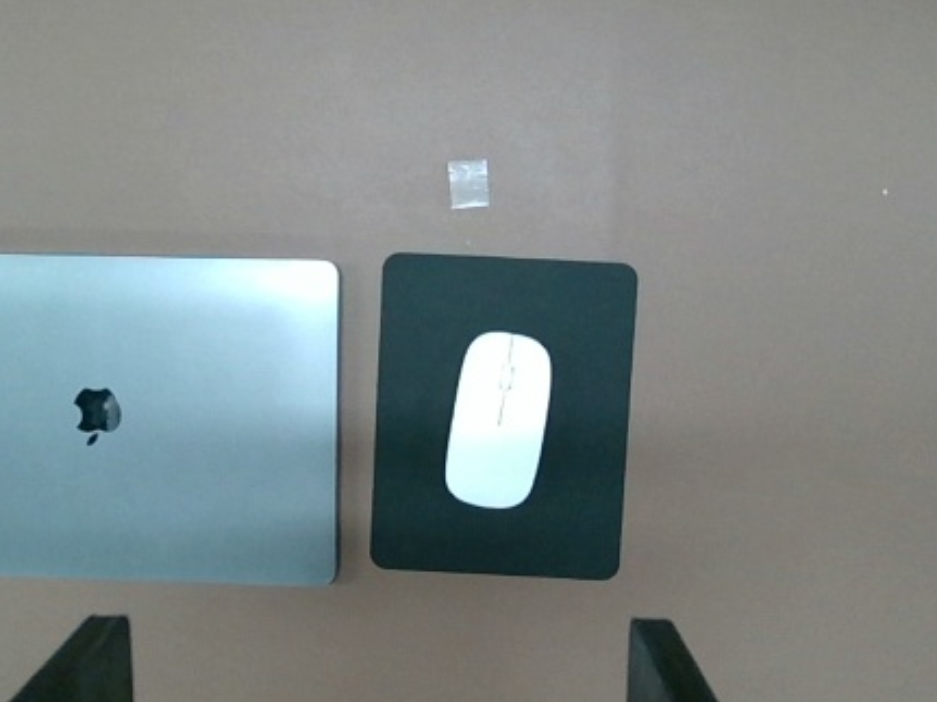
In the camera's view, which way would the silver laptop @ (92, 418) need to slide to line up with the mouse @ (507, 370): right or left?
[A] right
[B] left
A
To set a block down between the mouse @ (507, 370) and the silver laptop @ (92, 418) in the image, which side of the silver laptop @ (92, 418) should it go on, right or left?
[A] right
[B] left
A
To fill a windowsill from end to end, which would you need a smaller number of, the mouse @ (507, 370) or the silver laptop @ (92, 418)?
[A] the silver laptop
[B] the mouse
A
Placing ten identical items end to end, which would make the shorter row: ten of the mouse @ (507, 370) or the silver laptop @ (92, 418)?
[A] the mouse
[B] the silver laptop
A
